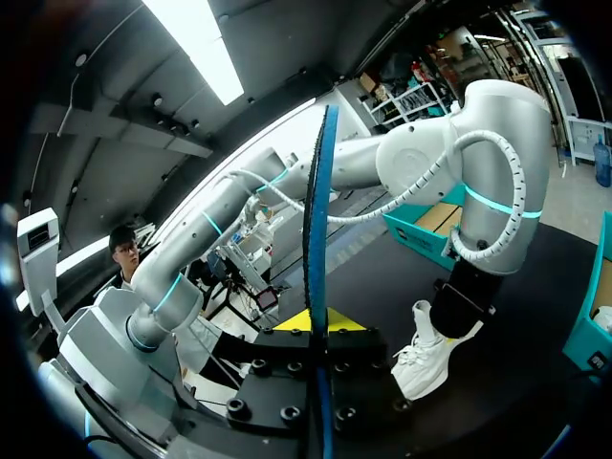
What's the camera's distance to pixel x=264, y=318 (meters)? 1.941 meters
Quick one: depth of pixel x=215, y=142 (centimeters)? 403.5 centimeters
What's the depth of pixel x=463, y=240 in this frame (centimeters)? 18.8 centimeters
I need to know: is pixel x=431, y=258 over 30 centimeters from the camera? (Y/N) Y
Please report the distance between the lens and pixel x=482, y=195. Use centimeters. 14.5 centimeters
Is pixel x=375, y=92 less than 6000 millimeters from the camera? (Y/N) Y
